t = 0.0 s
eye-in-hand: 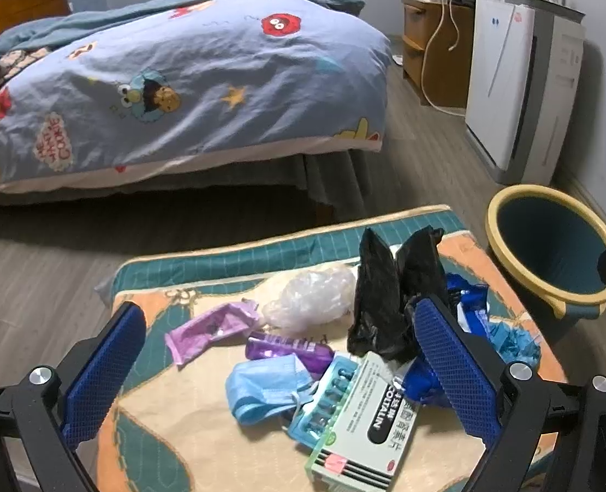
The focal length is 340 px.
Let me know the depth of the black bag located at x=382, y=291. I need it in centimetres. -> The camera sees the black bag located at x=382, y=291 at a depth of 31.4 centimeters.
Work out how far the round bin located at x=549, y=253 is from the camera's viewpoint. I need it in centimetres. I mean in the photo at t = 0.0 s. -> As far as I can tell, the round bin located at x=549, y=253 is 52.8 centimeters from the camera.
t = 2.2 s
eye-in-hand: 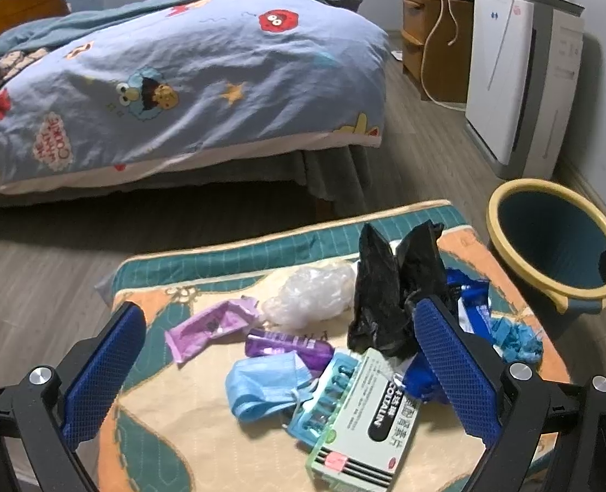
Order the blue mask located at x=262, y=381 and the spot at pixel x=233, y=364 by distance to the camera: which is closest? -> Of the two, the blue mask located at x=262, y=381 and the spot at pixel x=233, y=364, the one nearest the camera is the blue mask located at x=262, y=381.
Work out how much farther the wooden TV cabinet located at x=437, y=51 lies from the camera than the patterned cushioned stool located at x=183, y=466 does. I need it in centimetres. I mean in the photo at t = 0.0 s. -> The depth of the wooden TV cabinet located at x=437, y=51 exceeds that of the patterned cushioned stool located at x=183, y=466 by 94.8 centimeters.
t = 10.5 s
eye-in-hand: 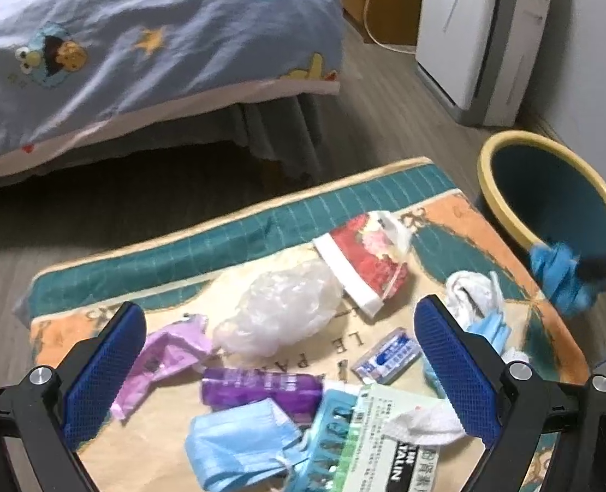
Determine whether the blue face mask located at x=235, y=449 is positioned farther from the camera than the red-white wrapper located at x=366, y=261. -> No
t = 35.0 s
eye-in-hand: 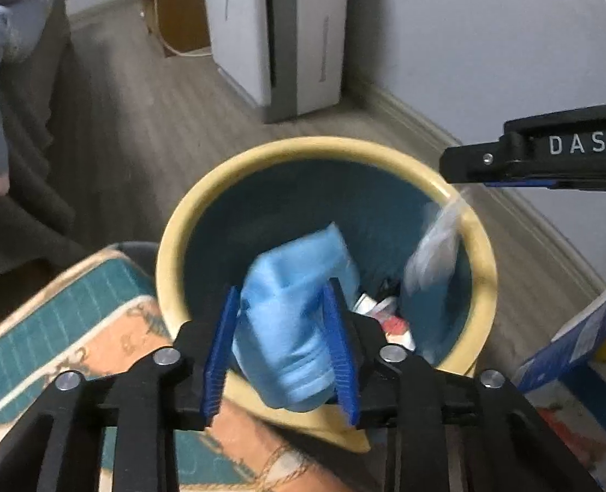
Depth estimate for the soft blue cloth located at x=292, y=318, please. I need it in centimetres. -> The distance between the lens and the soft blue cloth located at x=292, y=318 is 11.0 centimeters.
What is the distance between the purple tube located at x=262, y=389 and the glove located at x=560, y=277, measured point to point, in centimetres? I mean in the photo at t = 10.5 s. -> The straight-line distance between the purple tube located at x=262, y=389 and the glove located at x=560, y=277 is 23.6 centimeters.
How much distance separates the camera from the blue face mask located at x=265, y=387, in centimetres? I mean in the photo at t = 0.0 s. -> The blue face mask located at x=265, y=387 appears at a camera distance of 29.9 centimeters.
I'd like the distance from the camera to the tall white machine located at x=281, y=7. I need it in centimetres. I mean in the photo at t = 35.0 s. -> The tall white machine located at x=281, y=7 appears at a camera distance of 56.0 centimeters.
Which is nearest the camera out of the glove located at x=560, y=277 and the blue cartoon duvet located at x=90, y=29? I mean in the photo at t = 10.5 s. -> The glove located at x=560, y=277 and the blue cartoon duvet located at x=90, y=29 differ in depth, and the closer of them is the glove.
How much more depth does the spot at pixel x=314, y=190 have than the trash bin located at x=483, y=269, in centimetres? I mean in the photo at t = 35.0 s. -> From the camera, the spot at pixel x=314, y=190 is more distant than the trash bin located at x=483, y=269 by 11.2 centimeters.
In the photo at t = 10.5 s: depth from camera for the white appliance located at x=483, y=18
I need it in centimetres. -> Looking through the camera, the white appliance located at x=483, y=18 is about 61.6 centimeters away.
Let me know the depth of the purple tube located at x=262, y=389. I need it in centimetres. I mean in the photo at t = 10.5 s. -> The estimated depth of the purple tube located at x=262, y=389 from the camera is 22.9 centimeters.
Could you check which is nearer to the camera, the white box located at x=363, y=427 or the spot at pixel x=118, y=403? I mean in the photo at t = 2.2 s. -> Comparing how far the white box located at x=363, y=427 and the spot at pixel x=118, y=403 are from the camera, the nearer is the white box located at x=363, y=427.
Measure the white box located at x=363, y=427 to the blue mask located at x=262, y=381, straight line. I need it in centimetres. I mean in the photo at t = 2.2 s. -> distance from the white box located at x=363, y=427 to the blue mask located at x=262, y=381 is roughly 10.3 centimeters
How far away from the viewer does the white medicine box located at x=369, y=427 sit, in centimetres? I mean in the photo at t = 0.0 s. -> Seen from the camera, the white medicine box located at x=369, y=427 lies at a depth of 26.3 centimeters.
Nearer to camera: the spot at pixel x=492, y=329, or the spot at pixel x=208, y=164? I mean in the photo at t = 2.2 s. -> Comparing the spot at pixel x=492, y=329 with the spot at pixel x=208, y=164, the nearer to the camera is the spot at pixel x=492, y=329.
